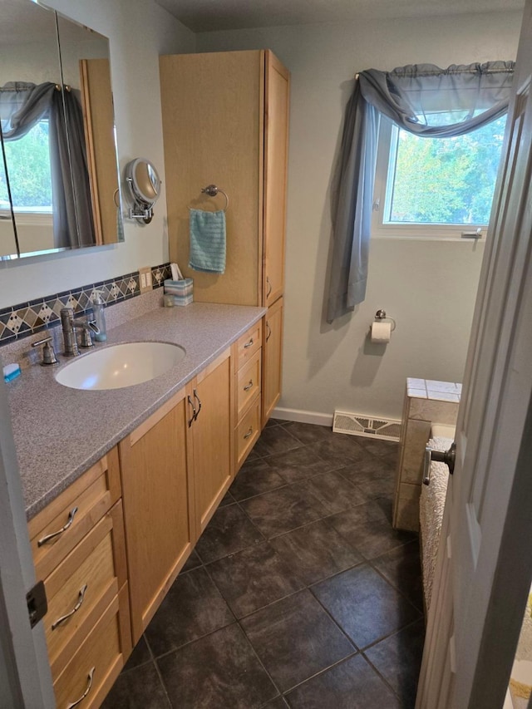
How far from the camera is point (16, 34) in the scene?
4.94 feet

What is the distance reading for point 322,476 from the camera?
8.82 feet

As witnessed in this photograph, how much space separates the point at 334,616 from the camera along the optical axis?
1788 millimetres

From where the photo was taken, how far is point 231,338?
208 cm

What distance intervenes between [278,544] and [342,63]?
2.61 meters

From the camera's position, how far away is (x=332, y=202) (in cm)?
285

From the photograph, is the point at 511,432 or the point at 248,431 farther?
the point at 248,431

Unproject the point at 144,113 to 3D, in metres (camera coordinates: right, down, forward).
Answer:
(-0.61, -1.20, 2.30)

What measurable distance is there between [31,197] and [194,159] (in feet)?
3.62

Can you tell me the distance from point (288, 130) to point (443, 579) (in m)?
2.58

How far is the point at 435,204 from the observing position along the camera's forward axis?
8.99 feet

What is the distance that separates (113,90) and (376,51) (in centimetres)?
149

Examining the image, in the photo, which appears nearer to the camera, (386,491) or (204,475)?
(204,475)

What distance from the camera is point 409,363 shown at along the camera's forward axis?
9.95ft

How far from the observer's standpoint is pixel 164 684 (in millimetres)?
1517

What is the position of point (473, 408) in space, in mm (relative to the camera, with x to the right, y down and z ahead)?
(414, 108, 924)

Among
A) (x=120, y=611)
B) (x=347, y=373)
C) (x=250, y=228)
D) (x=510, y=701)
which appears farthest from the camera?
(x=347, y=373)

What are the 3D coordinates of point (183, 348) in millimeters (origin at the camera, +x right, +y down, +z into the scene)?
(-342, -24, 1911)

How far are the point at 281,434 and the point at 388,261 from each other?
4.37 feet

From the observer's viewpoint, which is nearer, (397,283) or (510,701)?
(510,701)

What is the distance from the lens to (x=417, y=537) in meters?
2.21

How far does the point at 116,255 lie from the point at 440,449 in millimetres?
1688

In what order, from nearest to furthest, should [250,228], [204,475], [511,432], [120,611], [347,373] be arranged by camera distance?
[511,432]
[120,611]
[204,475]
[250,228]
[347,373]
